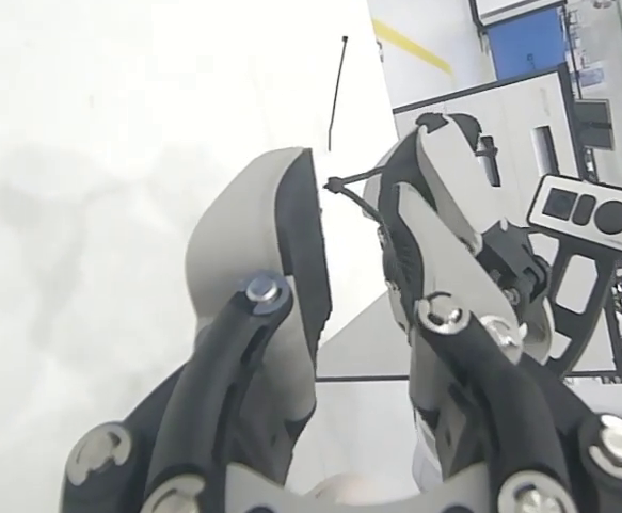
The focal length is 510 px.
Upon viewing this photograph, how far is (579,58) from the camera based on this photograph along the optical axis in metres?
4.016

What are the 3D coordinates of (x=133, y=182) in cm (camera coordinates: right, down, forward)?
(-8.7, -3.8, 24.6)

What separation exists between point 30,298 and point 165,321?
68 mm

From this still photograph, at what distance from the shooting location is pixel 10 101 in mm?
198

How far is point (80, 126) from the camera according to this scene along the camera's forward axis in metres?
0.224

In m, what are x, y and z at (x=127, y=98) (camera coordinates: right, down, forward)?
(-0.093, -0.081, 0.247)

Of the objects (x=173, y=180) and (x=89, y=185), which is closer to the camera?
(x=89, y=185)

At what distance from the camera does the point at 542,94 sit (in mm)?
922

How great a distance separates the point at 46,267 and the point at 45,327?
0.024 meters

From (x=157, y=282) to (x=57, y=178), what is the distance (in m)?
0.069

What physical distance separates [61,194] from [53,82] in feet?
0.165

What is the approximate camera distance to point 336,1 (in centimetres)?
47.7

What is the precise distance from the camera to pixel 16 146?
7.85 inches

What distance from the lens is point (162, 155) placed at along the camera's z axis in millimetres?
263

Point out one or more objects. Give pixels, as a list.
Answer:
- zip tie [330,182]

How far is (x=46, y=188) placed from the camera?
0.209m
